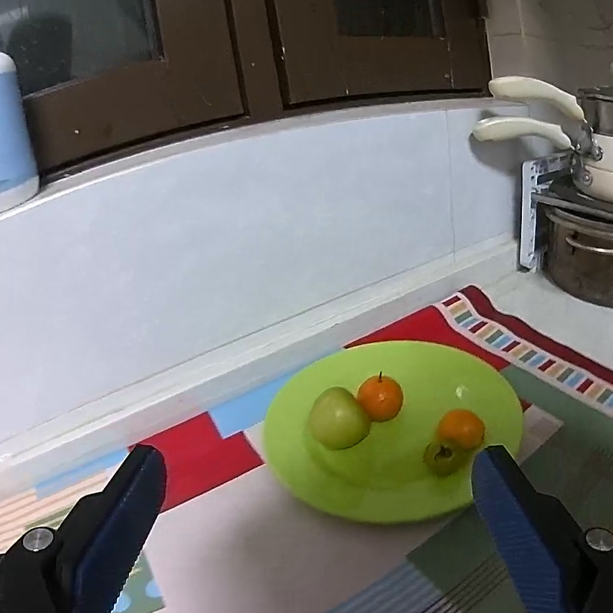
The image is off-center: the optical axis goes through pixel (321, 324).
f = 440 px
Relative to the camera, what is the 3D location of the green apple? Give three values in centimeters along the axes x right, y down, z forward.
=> (1.6, 6.8, 34.2)
